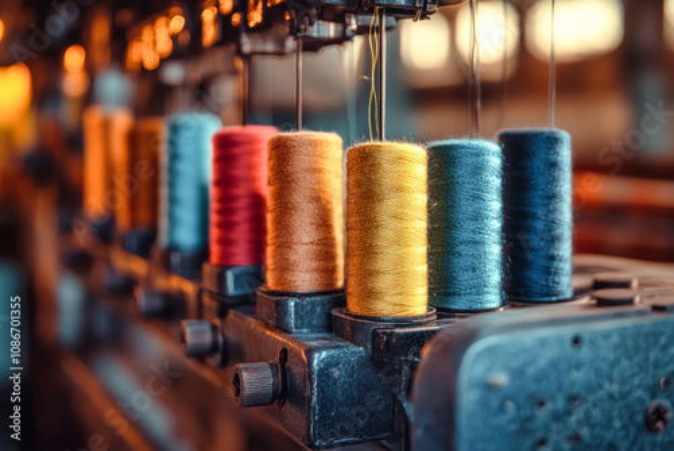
The direct distance between the red thread spool seen at (239,196) and the metal bolt seen at (255,384) works out to 0.197 m.
Looking through the camera, the red thread spool seen at (239,196) is about 0.790 m away.
Taking depth into account, the metal rod seen at (382,74) and the orange thread spool seen at (305,212) are 0.113 m apart.
As far as I can tell, the blue thread spool seen at (537,215) is 0.689 m from the camera.
As far as I can tell, the spool of thread seen at (386,230) is 0.634 m from the camera.
In this image, the depth of the metal rod seen at (382,74) is roughly 0.673 m.
Measured from the camera, the orange thread spool seen at (305,212) is 0.688 m away.
